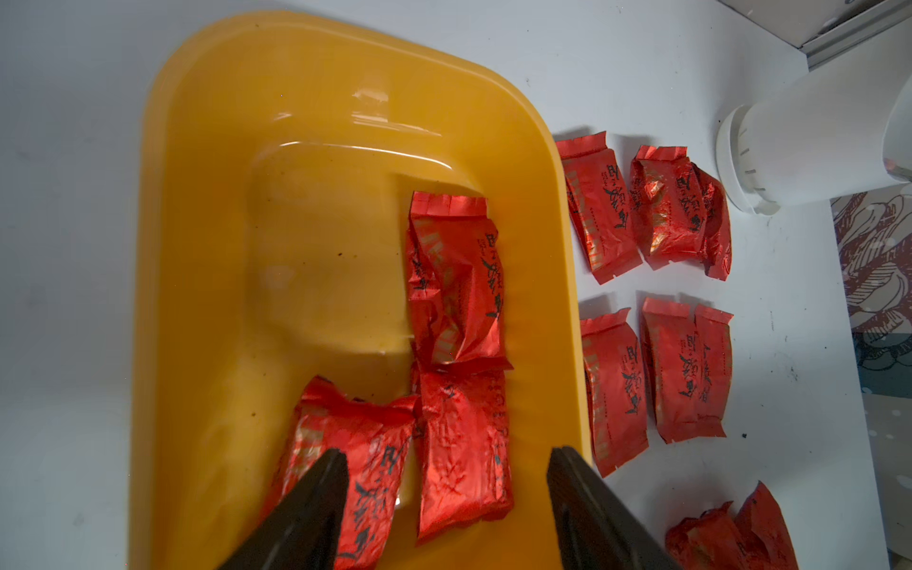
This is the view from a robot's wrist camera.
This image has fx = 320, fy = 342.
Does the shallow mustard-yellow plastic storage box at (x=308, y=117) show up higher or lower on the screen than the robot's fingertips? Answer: higher
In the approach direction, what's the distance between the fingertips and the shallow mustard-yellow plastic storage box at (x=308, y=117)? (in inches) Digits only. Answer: 4.4
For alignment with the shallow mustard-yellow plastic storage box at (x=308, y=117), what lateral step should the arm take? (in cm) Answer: left 7.0
